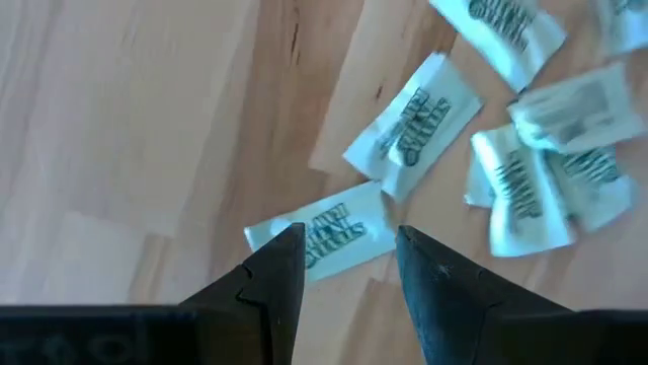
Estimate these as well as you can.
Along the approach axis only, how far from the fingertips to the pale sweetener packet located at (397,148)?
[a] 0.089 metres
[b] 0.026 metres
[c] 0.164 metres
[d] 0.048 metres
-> [d] 0.048 metres
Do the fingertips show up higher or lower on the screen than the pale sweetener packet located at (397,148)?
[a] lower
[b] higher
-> [a] lower
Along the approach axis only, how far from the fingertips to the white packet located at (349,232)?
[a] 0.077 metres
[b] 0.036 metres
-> [b] 0.036 metres
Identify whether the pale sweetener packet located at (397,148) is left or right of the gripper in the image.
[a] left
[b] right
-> [b] right
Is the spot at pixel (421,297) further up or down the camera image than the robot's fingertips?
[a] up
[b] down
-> [b] down
